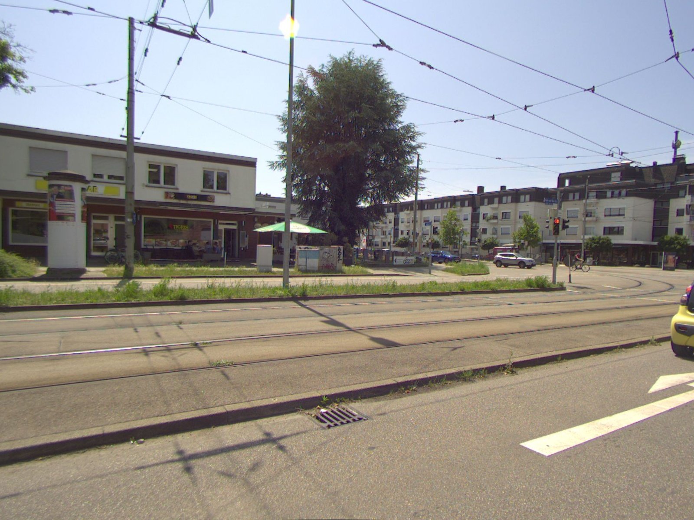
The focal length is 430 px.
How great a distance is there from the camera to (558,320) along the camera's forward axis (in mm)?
9686

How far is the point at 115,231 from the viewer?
88.9 ft

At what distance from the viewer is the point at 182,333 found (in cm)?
681

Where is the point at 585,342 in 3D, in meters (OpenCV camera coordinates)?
(3.97, 1.33, 7.20)

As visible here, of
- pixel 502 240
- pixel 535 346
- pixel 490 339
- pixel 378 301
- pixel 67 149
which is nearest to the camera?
pixel 535 346

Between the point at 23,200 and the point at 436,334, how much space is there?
85.4ft

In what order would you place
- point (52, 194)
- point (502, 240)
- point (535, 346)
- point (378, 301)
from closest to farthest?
point (535, 346) → point (378, 301) → point (52, 194) → point (502, 240)

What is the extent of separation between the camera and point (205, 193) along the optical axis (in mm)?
27052

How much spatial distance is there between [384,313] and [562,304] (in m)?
6.00

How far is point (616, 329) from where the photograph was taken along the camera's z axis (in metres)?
8.59

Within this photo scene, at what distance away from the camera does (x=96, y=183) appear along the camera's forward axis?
23.9 m

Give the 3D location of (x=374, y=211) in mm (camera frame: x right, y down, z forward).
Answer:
(2752, -4681, 43354)

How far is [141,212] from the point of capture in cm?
2705

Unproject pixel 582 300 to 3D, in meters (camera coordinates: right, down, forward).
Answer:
(7.29, 1.23, 13.43)

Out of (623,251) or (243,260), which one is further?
(623,251)

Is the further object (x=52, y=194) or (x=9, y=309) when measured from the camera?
(x=52, y=194)

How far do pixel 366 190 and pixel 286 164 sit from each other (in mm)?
27176

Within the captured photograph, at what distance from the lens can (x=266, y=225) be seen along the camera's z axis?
28876 millimetres

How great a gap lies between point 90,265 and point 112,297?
13013 millimetres

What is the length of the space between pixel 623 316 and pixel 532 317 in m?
2.66

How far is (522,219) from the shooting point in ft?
219

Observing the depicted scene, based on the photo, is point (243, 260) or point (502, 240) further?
point (502, 240)

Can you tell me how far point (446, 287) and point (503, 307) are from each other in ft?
11.7
